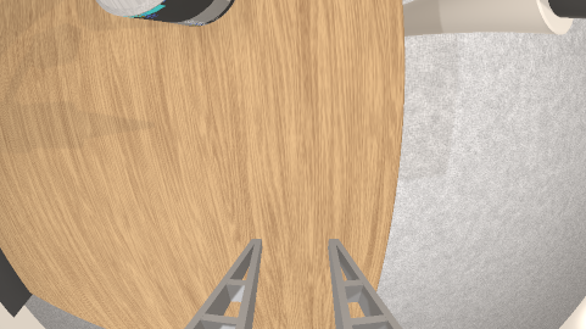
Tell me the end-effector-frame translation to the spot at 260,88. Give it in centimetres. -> Left by 3.2cm, up by 3.5cm, forward by 15.4cm
